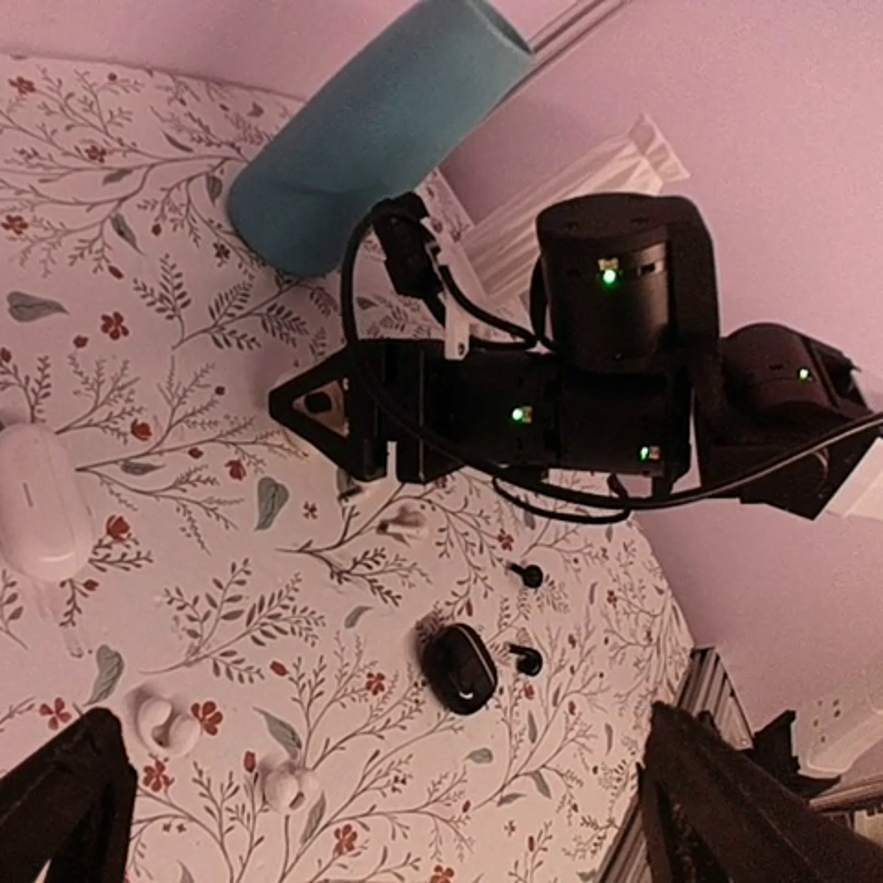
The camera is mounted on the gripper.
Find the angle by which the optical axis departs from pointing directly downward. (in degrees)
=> 56 degrees
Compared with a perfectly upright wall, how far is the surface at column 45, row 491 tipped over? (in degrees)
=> 88 degrees
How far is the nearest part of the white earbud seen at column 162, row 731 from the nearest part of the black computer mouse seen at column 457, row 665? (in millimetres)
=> 152mm
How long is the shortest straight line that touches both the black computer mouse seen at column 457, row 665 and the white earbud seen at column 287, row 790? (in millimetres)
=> 96mm
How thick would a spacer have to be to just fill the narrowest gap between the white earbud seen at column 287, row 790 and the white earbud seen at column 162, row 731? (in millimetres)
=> 41mm
